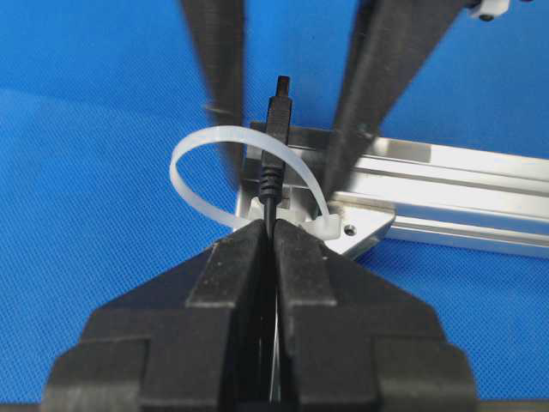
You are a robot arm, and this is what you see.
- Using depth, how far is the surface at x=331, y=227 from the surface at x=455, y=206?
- Around 4.9 centimetres
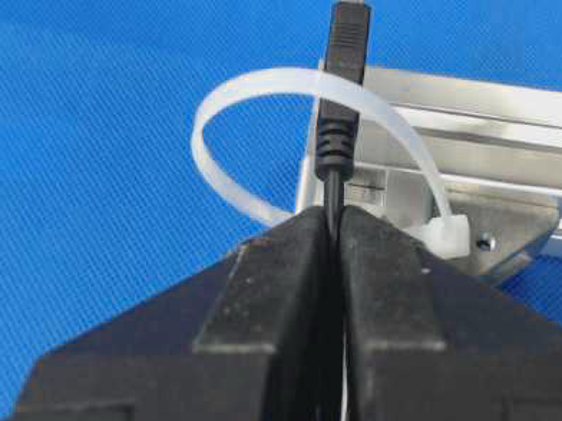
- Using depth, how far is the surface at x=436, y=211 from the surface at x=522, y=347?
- Around 10.7 centimetres
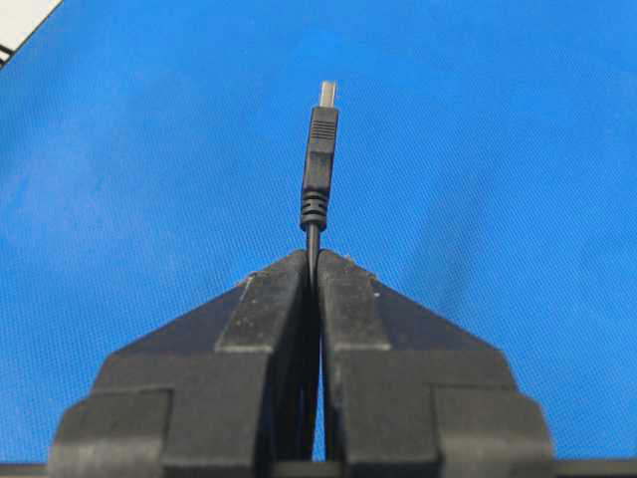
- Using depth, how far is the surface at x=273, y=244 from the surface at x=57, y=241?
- Around 8.0 centimetres
